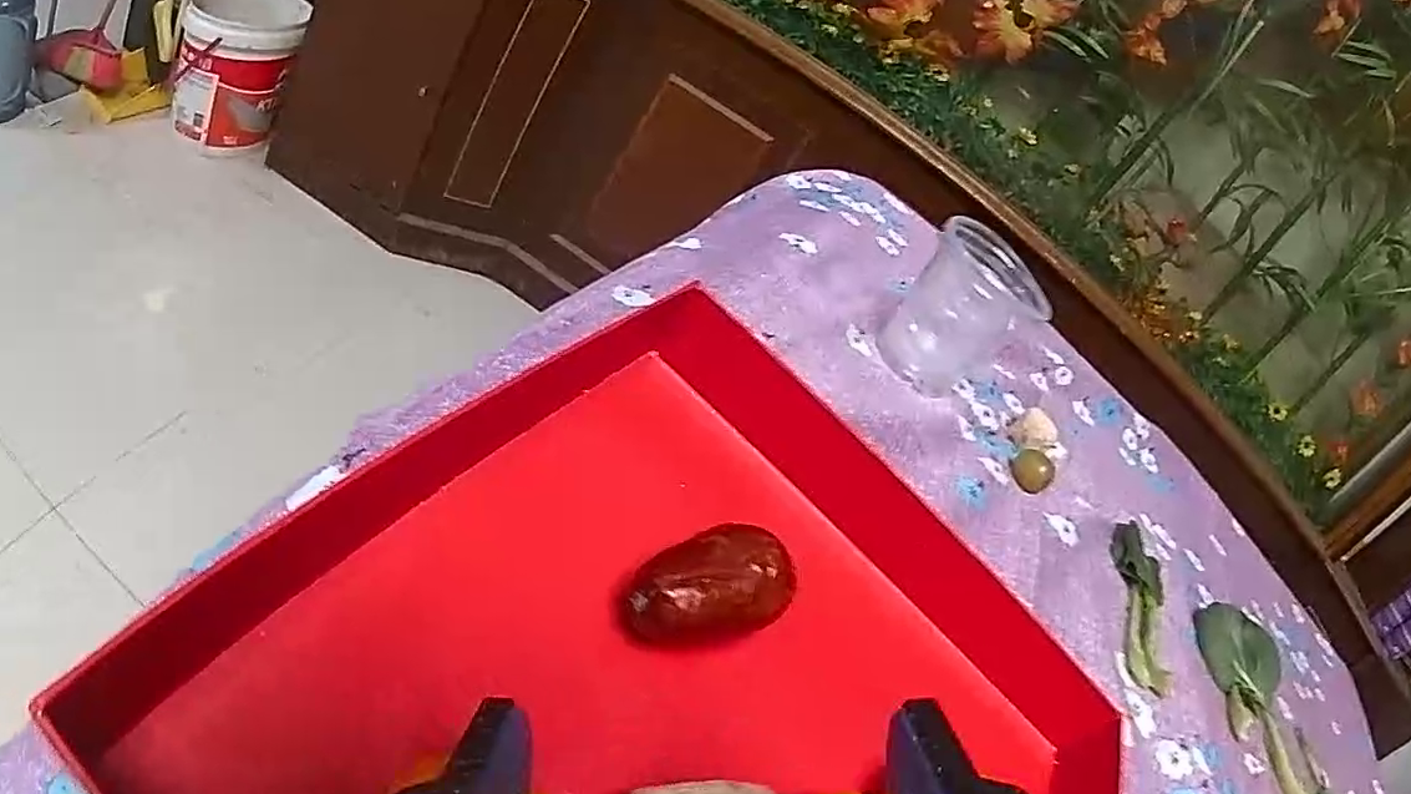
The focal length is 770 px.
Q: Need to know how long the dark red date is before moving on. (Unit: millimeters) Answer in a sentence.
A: At full length, the dark red date measures close to 49 millimetres.
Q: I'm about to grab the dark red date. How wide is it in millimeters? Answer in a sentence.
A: The width of the dark red date is 28 millimetres.
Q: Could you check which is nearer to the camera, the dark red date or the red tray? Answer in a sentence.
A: Of the red tray and the dark red date, the one nearer the lens is the red tray.
